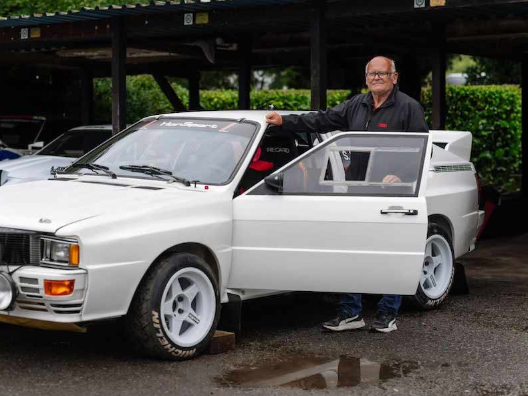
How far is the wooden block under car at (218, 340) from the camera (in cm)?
593.0
